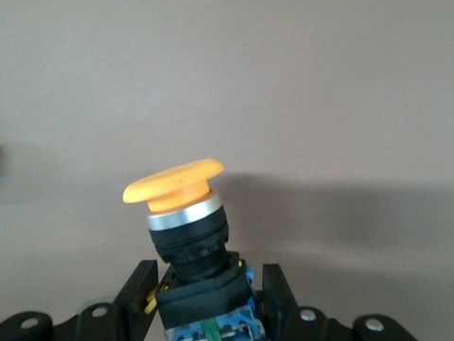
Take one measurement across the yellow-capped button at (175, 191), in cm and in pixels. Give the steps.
Physical size ≈ 1.4 cm
Endpoints: (169, 170), (181, 208)
Size in pixels = sqrt((181 - 169)^2 + (208 - 170)^2) = 40 px
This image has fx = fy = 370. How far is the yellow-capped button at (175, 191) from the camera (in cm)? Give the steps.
Distance from the camera = focal length * physical size / size in pixels = 370 * 1.4 / 40 = 12.9 cm
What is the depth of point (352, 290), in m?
0.200
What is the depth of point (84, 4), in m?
0.208
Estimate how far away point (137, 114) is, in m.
0.206
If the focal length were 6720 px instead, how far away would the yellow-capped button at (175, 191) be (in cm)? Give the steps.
Distance from the camera = focal length * physical size / size in pixels = 6720 * 1.4 / 40 = 235.2 cm
